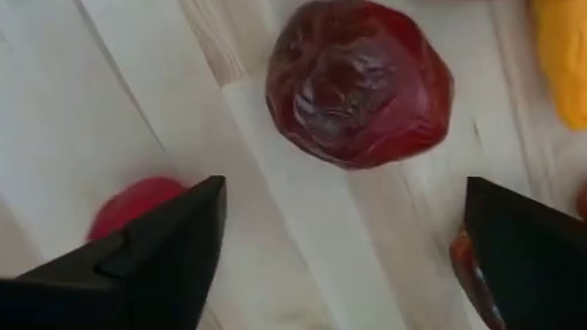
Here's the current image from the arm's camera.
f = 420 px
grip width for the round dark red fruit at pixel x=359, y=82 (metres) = 0.08
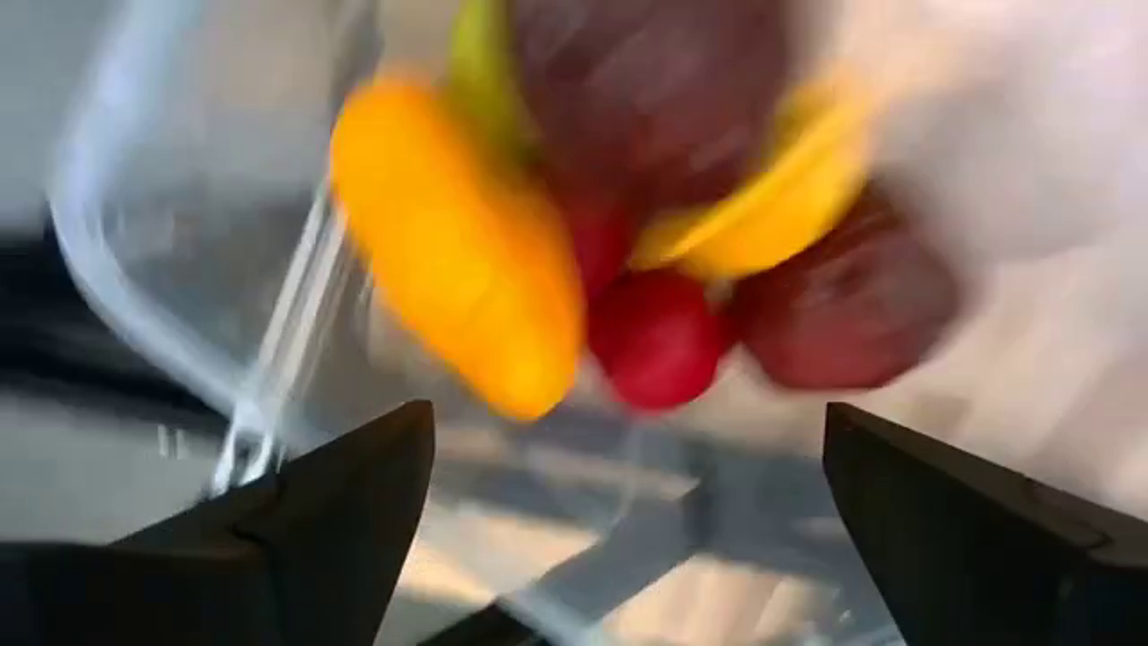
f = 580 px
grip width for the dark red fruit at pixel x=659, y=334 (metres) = 0.05
